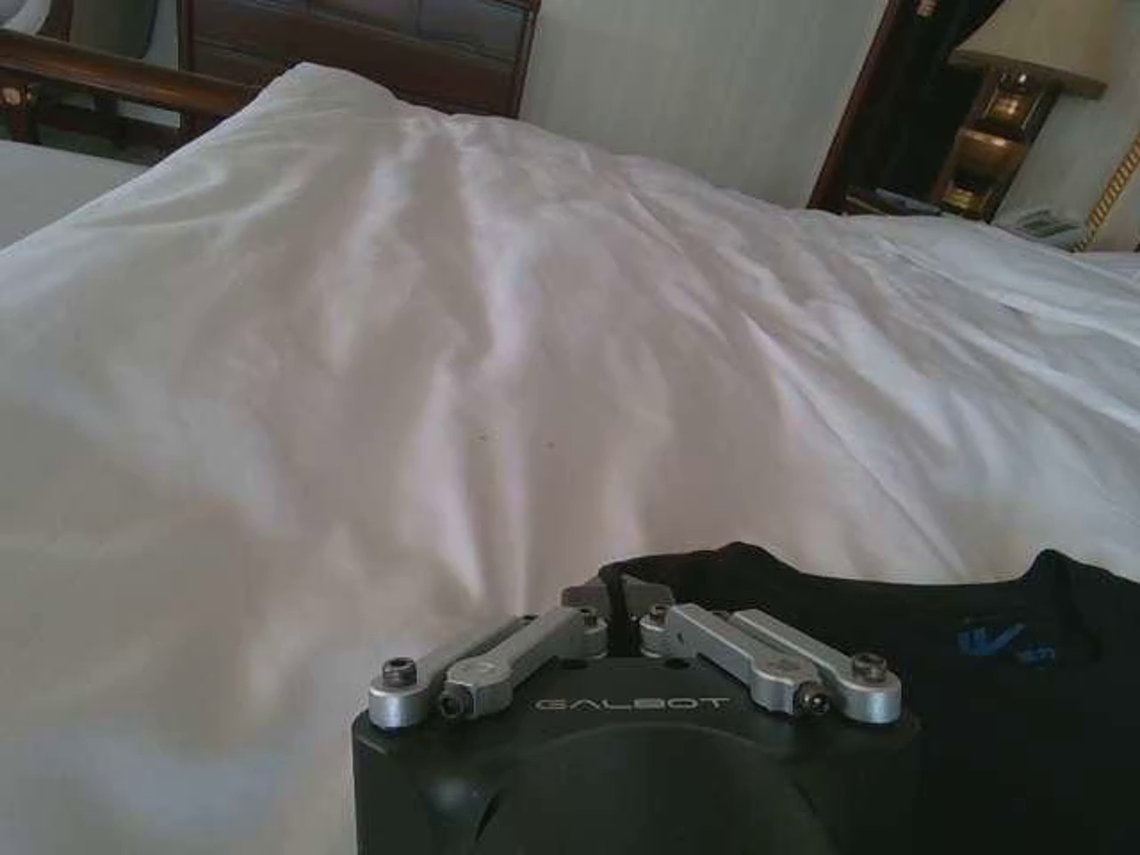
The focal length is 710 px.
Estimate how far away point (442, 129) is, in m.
1.02
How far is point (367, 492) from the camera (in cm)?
27.1
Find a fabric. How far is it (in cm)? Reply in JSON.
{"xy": [45, 182], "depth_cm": 94.9}
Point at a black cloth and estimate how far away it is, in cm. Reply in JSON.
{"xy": [1019, 672], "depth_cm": 26.1}
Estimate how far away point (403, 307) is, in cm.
40.2
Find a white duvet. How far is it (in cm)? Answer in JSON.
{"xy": [385, 366], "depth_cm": 34.3}
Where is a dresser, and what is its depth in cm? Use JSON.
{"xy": [449, 54], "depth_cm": 245.0}
